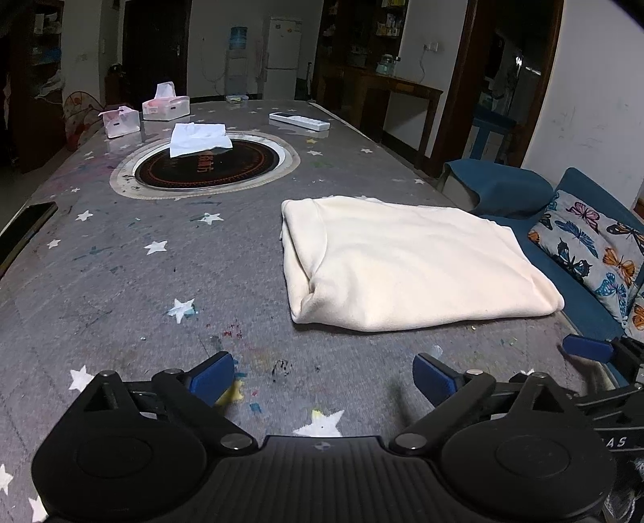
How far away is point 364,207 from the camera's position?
11.53 inches

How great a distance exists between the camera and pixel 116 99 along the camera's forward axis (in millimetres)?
2720

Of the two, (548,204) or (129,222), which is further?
(548,204)

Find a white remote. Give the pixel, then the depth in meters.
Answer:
(300,120), 0.606 meters

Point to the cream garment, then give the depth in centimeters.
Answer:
(407,261), 24.0 centimeters

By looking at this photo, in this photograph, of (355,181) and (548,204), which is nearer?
(355,181)

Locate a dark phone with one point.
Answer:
(22, 229)

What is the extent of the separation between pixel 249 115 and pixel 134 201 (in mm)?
497

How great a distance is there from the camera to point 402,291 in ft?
0.720

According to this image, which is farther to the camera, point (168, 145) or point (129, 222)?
point (168, 145)

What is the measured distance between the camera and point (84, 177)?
36.0cm

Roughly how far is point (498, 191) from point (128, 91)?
4.643 m

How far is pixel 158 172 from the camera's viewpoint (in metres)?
0.383

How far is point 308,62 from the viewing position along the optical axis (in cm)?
372.6

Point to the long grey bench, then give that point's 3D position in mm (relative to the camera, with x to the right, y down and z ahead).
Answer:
[121, 257], at (-191, -24, 234)

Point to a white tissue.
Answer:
[199, 138]

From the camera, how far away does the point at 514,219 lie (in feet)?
3.812

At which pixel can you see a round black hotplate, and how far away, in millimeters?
(207, 165), 415 millimeters

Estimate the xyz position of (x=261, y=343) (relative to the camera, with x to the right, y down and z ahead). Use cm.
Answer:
(-4.2, 4.0, 19.4)

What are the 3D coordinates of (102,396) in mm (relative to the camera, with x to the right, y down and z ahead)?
(-72, 37, 72)

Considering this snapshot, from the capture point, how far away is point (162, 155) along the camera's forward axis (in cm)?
43.7

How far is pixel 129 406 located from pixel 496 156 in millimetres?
3657
